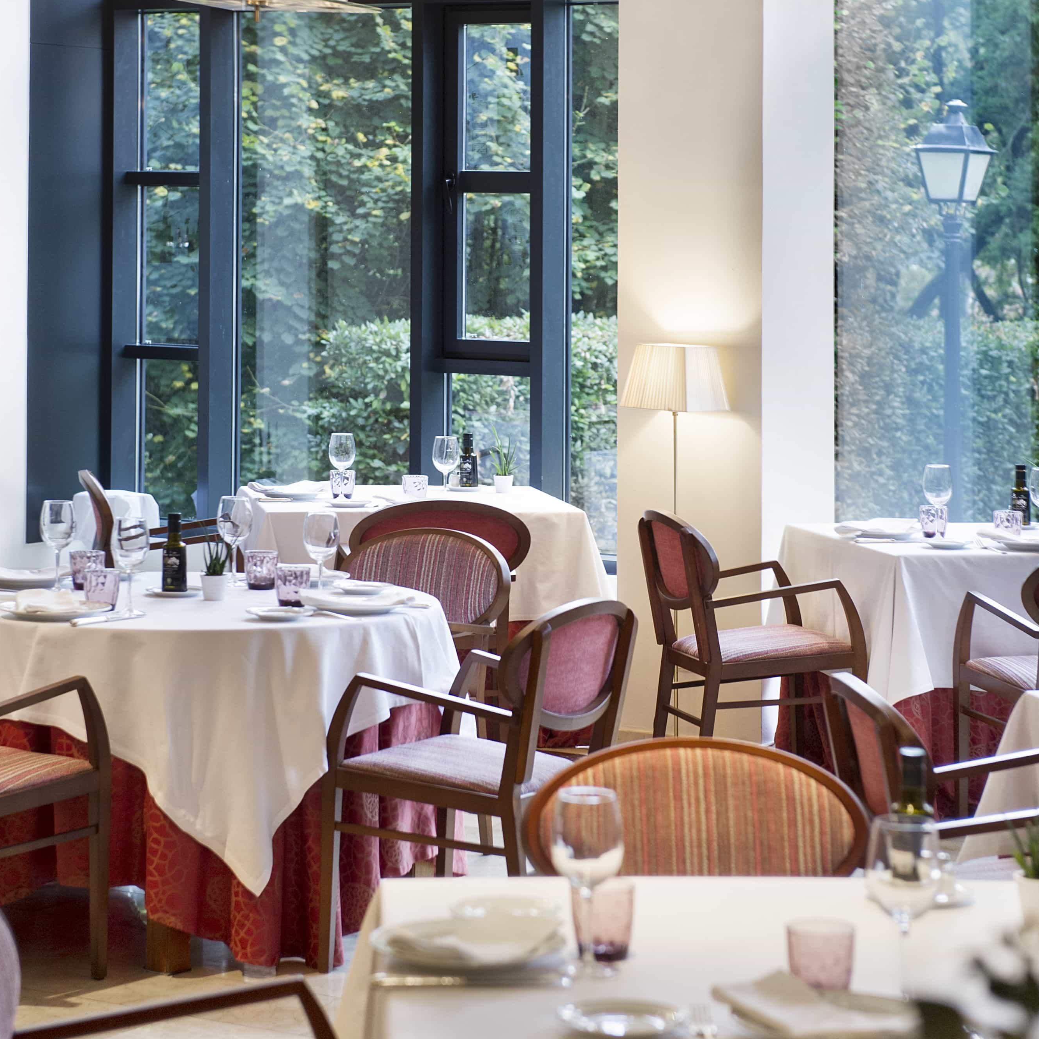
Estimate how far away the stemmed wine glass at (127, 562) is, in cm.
459.0
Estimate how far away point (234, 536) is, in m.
4.914
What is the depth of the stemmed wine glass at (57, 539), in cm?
491.0
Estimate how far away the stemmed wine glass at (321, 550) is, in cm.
476.2
